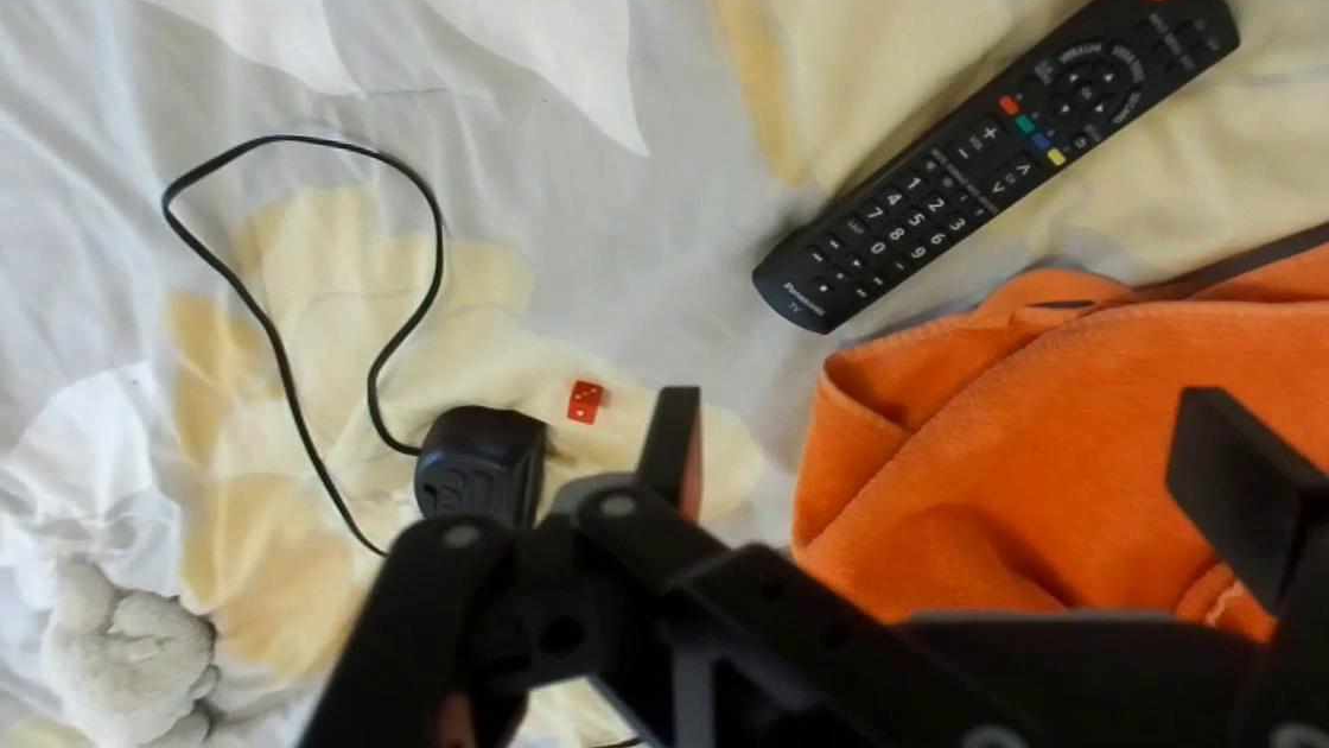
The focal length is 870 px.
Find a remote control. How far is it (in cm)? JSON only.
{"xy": [997, 135], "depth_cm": 34.0}
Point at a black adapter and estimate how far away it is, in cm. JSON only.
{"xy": [481, 464], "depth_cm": 46.9}
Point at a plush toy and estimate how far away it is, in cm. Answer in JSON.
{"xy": [126, 654], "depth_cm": 62.6}
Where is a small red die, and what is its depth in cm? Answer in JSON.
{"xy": [584, 401], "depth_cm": 46.0}
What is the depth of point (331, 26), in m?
0.392
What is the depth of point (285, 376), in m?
0.500
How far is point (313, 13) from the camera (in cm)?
39.0
